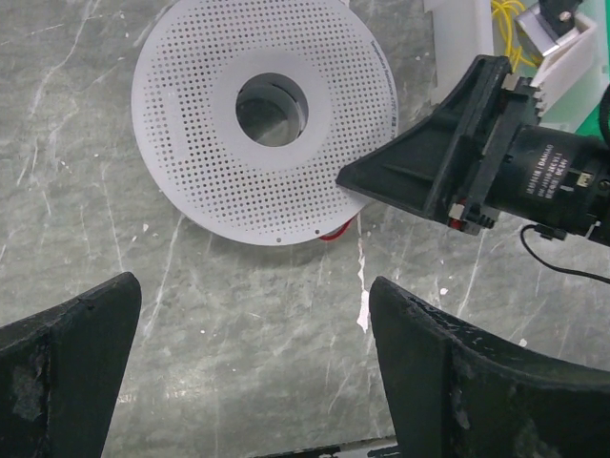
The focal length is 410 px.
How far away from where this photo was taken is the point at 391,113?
327mm

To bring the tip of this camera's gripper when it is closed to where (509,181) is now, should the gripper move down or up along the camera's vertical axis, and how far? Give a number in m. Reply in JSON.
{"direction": "up", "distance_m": 0.047}

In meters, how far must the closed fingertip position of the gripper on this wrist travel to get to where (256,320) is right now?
0.23

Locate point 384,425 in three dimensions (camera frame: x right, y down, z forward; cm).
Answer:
(7.5, 18.7, 39.8)

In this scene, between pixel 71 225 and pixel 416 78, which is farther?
pixel 416 78

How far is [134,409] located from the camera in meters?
0.34

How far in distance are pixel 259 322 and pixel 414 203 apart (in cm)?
17.4

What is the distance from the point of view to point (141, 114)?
0.28m

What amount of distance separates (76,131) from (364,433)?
14.71 inches

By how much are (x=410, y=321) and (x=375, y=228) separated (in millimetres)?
292

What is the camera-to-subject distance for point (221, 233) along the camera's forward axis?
0.29m

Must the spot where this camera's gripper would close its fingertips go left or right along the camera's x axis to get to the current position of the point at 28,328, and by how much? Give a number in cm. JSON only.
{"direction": "left", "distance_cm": 4.4}

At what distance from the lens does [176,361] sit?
34.6 centimetres

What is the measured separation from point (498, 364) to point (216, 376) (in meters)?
0.32

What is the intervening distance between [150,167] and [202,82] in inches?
2.80

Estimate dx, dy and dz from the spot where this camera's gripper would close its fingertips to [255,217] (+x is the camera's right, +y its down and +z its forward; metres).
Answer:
(-0.017, -0.027, 0.149)

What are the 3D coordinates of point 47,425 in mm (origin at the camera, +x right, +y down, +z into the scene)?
(-55, 42, 83)

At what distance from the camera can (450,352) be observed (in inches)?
3.34

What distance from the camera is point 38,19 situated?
316 mm

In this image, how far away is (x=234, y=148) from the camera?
29.4cm

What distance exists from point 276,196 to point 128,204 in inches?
5.21

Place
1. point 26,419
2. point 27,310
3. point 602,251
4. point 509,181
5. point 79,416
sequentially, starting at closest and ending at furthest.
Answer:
point 26,419 → point 79,416 → point 509,181 → point 27,310 → point 602,251

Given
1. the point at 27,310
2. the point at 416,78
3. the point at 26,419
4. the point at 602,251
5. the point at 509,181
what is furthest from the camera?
the point at 602,251

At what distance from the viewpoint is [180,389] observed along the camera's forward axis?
34.7cm

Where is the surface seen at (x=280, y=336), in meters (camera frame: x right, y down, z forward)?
(-0.023, 0.097, 0.370)

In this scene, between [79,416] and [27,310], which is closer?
[79,416]

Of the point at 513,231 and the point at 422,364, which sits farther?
the point at 513,231
